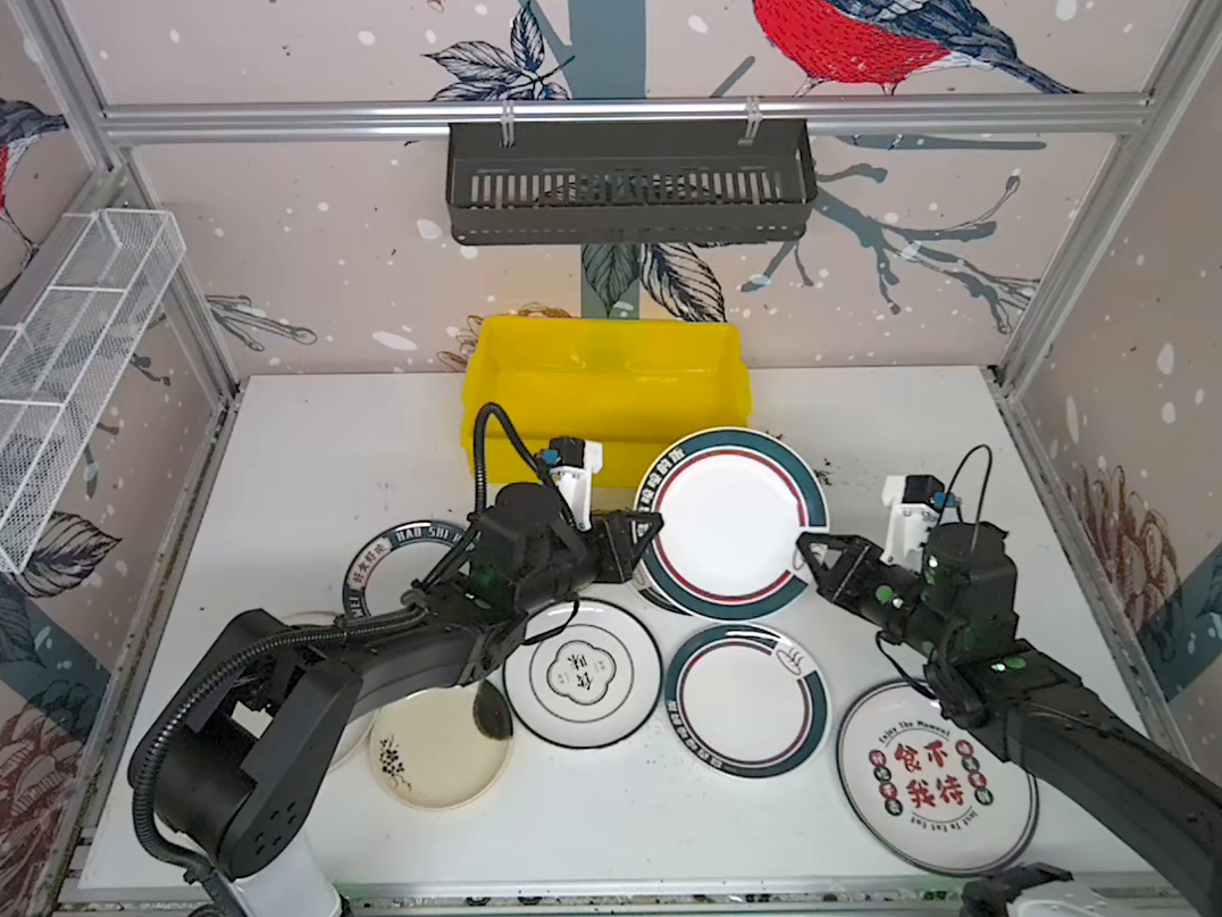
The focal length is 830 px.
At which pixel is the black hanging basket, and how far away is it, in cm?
(594, 183), 109.7 cm
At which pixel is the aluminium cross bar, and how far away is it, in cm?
(1013, 109), 95.3 cm
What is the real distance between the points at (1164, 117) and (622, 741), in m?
0.937
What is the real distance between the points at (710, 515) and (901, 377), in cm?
56.5
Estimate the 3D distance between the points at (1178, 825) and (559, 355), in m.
0.917
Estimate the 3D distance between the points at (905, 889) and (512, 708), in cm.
42.7
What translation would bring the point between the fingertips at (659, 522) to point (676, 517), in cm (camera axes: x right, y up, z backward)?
1.8, 0.5, -0.2
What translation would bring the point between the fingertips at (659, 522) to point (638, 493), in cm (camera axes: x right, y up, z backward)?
-2.2, 3.0, 0.7
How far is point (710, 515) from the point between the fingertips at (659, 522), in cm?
5.5
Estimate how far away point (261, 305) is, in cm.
119.9
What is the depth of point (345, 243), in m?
1.129
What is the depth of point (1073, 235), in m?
1.096
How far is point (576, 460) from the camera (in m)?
0.809
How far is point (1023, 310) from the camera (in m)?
1.215
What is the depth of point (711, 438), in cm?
86.2
